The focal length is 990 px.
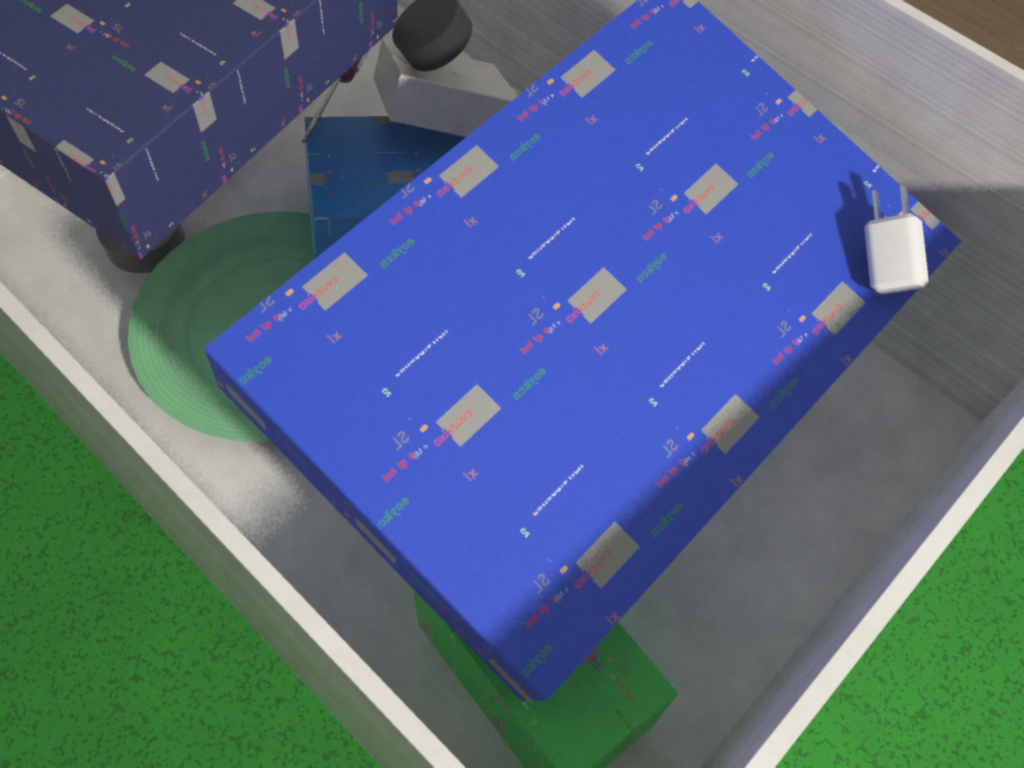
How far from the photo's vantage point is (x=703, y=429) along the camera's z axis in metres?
0.442

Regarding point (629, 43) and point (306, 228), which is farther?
point (306, 228)

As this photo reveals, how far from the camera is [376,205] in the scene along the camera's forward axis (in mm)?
592

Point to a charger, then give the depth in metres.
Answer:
(895,250), 0.459 metres

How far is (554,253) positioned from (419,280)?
2.51 inches

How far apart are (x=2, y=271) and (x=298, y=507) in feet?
0.866

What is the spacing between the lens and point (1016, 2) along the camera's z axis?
2.036 meters

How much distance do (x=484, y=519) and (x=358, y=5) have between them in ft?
0.998

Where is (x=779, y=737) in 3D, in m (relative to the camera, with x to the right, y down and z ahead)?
(0.083, 0.109, 0.307)

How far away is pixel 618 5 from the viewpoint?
0.611 meters

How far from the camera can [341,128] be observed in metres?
0.625

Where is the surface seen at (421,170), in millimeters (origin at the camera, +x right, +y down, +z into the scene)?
(-56, -132, 614)

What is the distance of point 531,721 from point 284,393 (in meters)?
0.181

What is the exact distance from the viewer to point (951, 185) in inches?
20.47

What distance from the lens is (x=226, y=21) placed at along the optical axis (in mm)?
499

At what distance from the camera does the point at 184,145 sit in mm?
483

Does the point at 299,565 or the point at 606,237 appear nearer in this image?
the point at 606,237

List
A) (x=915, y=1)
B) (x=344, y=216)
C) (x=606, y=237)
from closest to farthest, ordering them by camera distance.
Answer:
(x=606, y=237) → (x=344, y=216) → (x=915, y=1)
